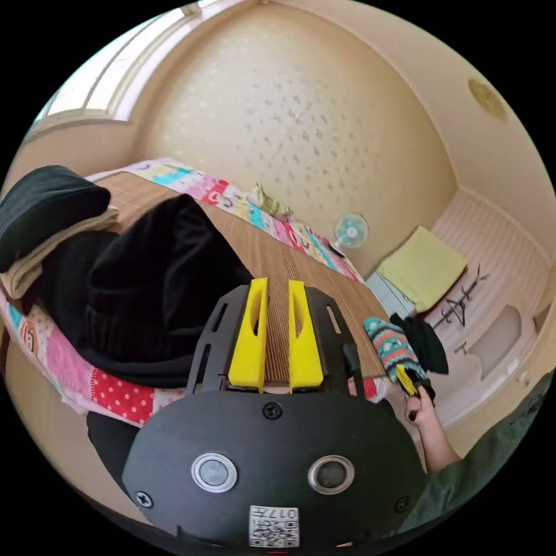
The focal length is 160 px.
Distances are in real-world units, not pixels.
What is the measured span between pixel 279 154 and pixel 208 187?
0.78 metres

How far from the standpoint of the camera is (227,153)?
1.17 meters

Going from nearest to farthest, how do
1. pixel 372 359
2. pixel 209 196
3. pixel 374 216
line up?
1. pixel 372 359
2. pixel 209 196
3. pixel 374 216

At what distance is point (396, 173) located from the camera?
4.684ft

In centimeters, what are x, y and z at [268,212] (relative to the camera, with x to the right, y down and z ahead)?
(-10.3, -60.9, 132.7)

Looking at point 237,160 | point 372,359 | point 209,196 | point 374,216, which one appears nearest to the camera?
point 372,359

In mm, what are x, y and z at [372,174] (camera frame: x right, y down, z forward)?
(1056, -1255, 1439)

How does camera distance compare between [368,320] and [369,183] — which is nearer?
[368,320]

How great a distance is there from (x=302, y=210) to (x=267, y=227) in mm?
764

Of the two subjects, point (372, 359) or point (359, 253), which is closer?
point (372, 359)

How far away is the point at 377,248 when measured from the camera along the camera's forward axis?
2.08 meters

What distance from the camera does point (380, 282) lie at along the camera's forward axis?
215.0cm

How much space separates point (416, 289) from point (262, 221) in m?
2.09

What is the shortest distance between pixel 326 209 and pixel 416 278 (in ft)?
5.04

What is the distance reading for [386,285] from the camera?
6.775 feet

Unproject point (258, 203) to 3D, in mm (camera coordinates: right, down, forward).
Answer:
(-183, -674, 1274)

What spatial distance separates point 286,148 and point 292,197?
0.50m

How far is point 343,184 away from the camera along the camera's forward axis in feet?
4.93

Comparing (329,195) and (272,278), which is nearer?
(272,278)

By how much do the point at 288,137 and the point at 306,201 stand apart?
68.1cm

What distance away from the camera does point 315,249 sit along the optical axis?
51.34 inches

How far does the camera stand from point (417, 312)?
5.320 ft

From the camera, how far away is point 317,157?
130.8 centimetres
